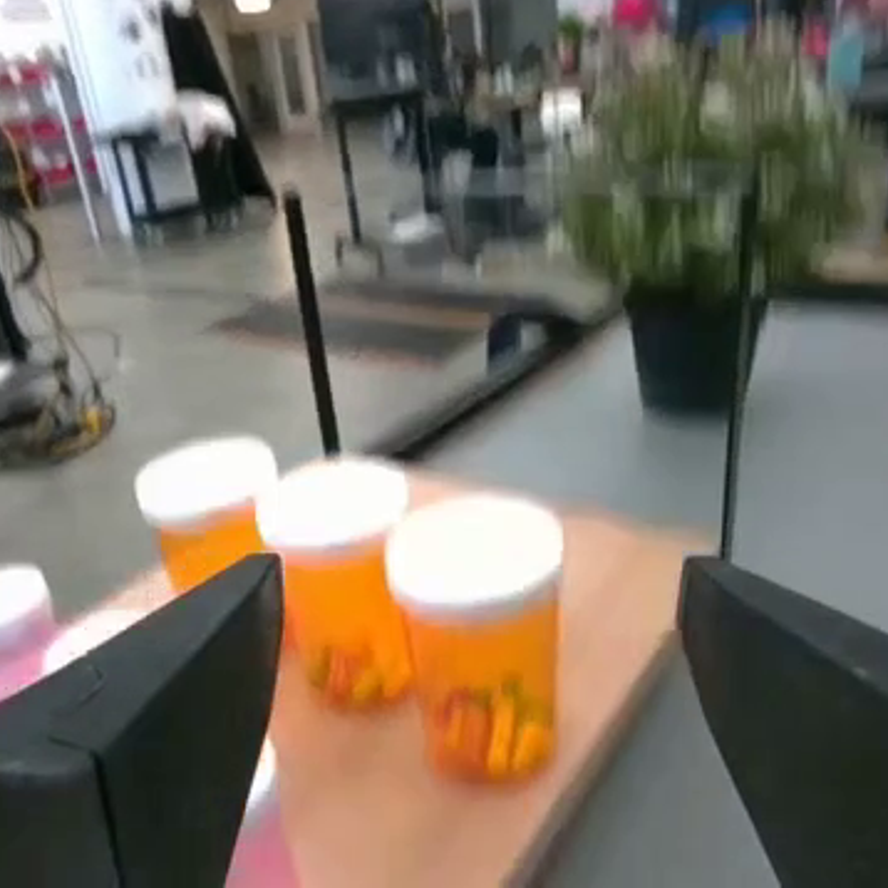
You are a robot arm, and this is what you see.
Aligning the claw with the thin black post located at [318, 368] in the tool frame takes 0.057 m left and 0.043 m down.
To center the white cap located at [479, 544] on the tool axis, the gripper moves 0.007 m right and 0.037 m down.
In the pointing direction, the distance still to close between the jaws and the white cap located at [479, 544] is 0.087 m.
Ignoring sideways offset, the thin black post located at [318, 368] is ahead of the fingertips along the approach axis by 0.292 m.
